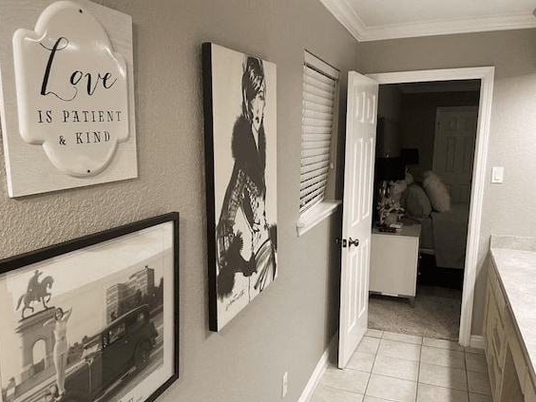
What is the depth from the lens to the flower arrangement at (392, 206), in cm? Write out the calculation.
Edge pixels: (391, 181), (389, 225)
Physical size parallel to the image plane ≈ 43.5 cm
Size in the image = √((391 - 389)² + (225 - 181)²) = 44 px
Focal length ≈ 490 px
Distance from the camera = focal length × physical size / size in the image = 490 × 43.5 / 44 = 484.4 cm
